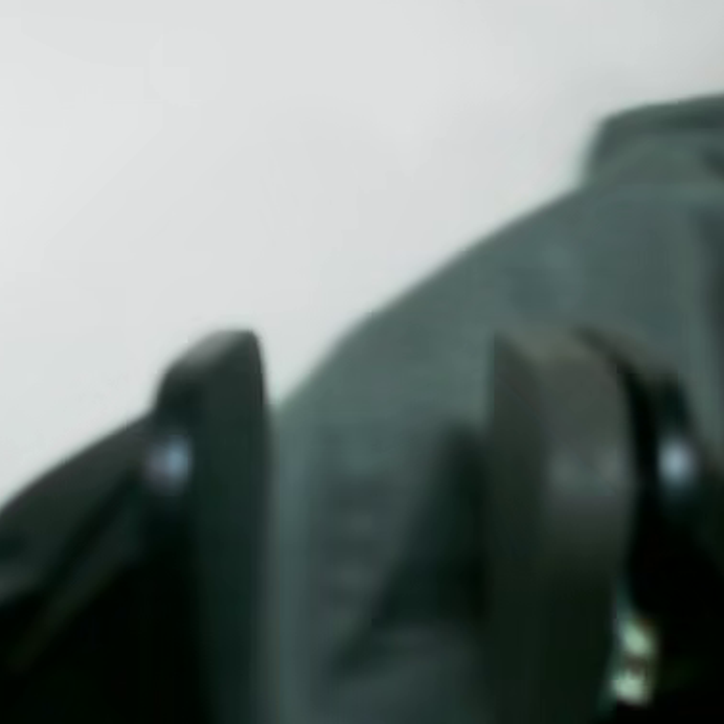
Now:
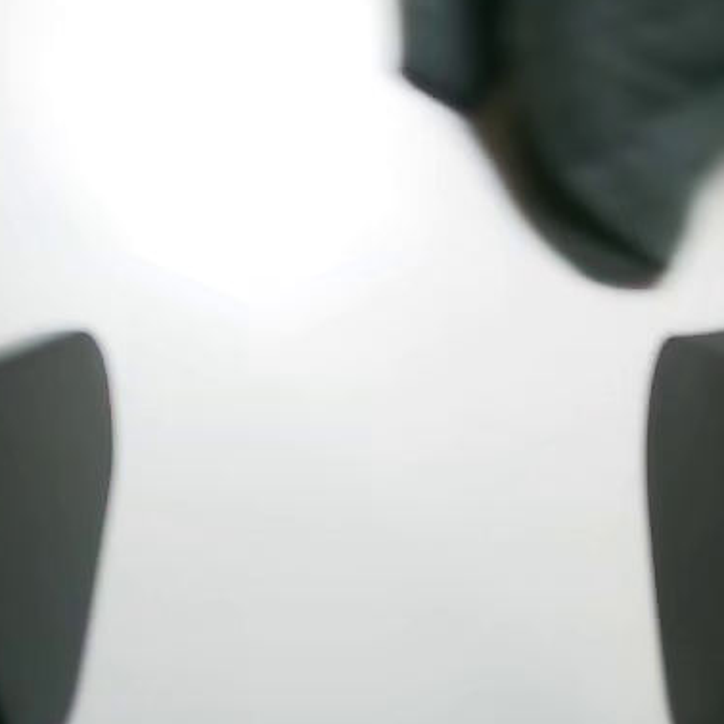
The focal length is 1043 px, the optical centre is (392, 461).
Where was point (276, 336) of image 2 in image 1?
out of view
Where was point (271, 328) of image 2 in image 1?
out of view
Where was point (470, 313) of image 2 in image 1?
out of view
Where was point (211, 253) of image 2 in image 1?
out of view
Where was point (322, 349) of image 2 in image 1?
out of view
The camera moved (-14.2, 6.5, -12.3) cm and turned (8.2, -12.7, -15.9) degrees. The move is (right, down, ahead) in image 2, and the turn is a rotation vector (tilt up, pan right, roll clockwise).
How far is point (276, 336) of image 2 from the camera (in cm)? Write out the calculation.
In image 1: out of view, so can't triangulate
Depth ~ 22.5 cm
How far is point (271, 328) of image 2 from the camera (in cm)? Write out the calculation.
In image 1: out of view, so can't triangulate
Depth ~ 22.5 cm
